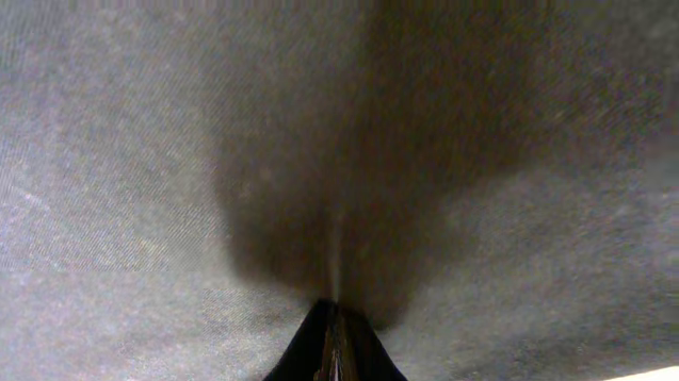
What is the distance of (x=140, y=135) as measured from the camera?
0.230ft

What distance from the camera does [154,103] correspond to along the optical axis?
6.6 cm

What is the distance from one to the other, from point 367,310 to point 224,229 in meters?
0.04

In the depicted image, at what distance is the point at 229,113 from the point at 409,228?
0.04 meters

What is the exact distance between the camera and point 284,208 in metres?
0.08

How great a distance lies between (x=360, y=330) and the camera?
0.233 feet

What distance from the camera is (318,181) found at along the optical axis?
73mm

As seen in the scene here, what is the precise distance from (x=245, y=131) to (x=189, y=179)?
0.02 m

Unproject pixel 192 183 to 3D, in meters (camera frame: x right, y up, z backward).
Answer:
(-0.032, 0.002, -0.076)

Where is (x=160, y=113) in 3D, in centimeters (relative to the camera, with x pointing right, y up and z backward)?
(-3.5, 1.5, -6.7)

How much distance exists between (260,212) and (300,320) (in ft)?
0.13

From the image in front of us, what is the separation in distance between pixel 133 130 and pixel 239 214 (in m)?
0.03

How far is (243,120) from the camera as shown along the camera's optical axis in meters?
0.07

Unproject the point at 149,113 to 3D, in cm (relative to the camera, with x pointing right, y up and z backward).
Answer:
(-3.7, 1.5, -6.7)

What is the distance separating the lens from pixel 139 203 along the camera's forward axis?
0.08 metres

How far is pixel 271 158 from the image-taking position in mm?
71

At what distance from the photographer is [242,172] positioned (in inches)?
2.88

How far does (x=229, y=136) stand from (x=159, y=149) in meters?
0.02
